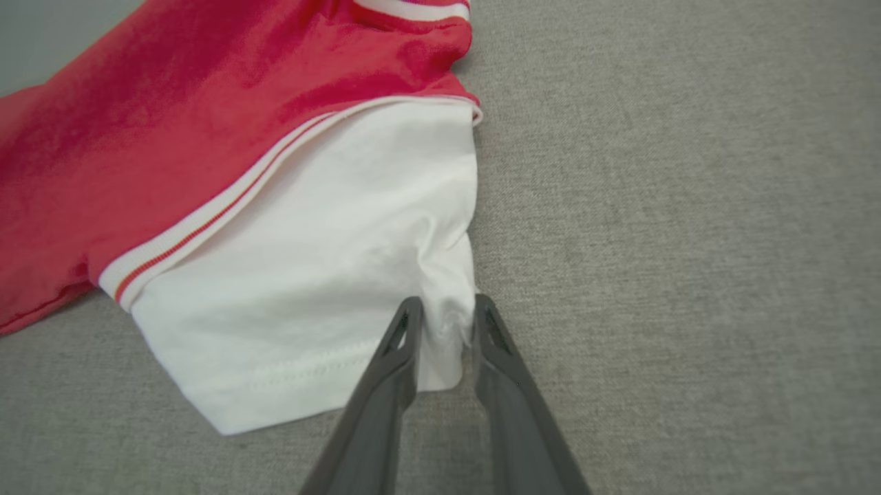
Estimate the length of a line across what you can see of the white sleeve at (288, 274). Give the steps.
Actual span ≈ 11.2 cm
Opposite edges: (129, 308), (468, 236)
Apparent span = √((468 − 129)² + (308 − 236)²) = 347 px
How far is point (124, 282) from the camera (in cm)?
10.9
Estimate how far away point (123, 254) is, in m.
0.11
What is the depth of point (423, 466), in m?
0.09
